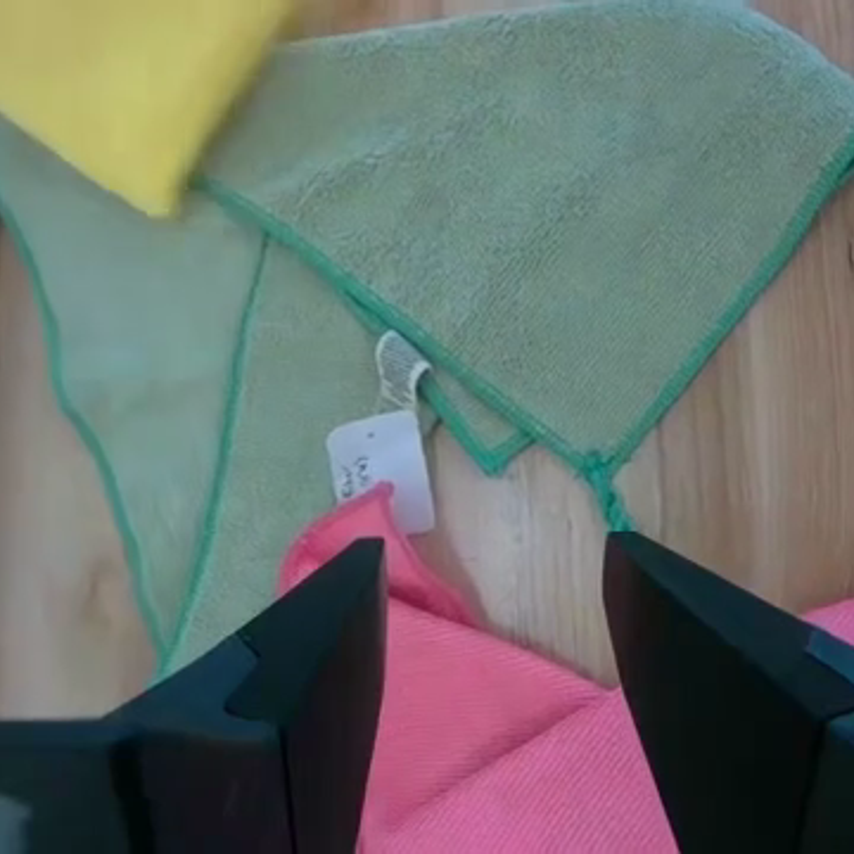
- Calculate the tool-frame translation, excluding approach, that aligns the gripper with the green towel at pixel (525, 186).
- 2.9 cm to the right, 4.5 cm up
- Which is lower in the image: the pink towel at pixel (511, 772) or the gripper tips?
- The pink towel at pixel (511, 772)
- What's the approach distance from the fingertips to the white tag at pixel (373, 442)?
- 17.7 cm
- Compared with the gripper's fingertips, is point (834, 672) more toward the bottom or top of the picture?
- Bottom
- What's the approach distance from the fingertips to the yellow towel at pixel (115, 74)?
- 21.2 cm
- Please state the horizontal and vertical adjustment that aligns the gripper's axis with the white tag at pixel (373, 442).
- 2.8 cm to the left, 4.7 cm down
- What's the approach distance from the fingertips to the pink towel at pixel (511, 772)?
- 11.9 cm
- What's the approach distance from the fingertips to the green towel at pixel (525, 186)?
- 21.2 cm
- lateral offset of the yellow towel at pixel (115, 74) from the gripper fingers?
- 12.3 cm to the left
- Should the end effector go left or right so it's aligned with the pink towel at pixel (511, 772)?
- Right
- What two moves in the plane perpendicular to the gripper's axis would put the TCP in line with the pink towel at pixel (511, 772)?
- 2.2 cm to the right, 15.0 cm down
